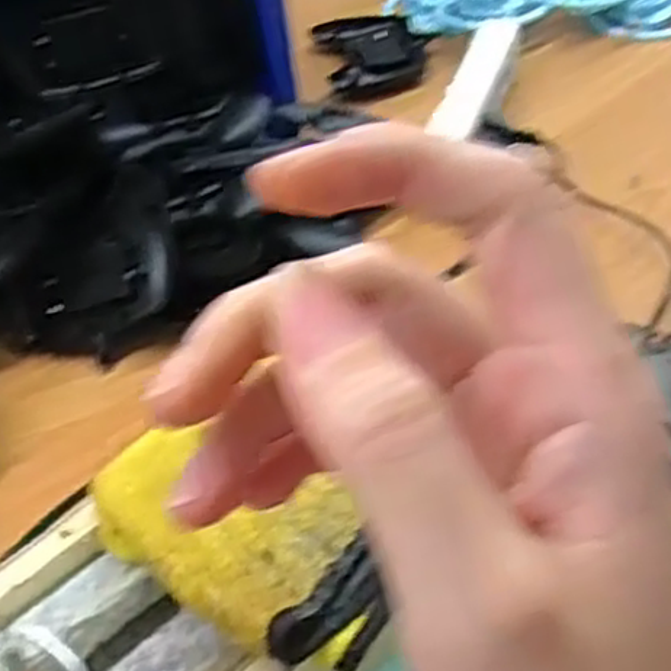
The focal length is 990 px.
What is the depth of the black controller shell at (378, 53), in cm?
86.0
